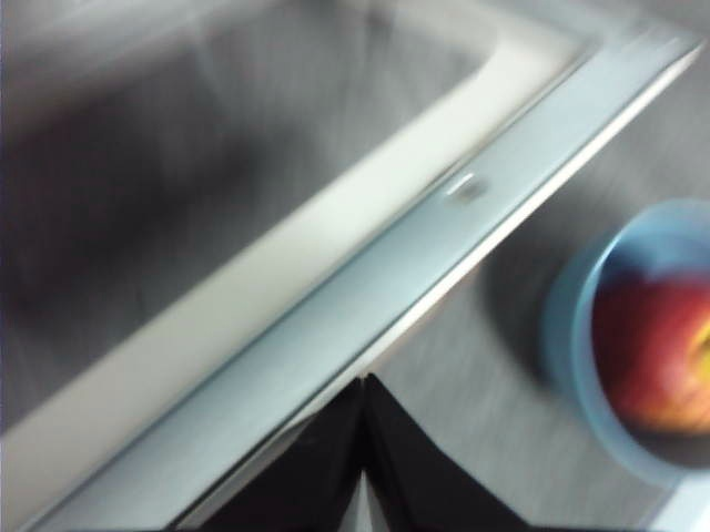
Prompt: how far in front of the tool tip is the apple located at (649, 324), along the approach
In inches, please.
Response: 3.7 in.

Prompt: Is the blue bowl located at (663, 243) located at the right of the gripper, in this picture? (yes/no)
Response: Yes.

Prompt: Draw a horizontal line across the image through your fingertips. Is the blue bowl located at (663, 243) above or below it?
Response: Above.

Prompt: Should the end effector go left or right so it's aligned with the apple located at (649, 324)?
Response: Right.

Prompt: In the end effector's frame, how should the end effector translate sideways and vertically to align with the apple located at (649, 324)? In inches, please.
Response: 4.9 in to the right and 1.2 in down.

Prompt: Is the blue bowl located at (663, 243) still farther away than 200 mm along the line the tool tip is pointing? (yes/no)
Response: No.

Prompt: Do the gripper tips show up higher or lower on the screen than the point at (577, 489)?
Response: Higher.

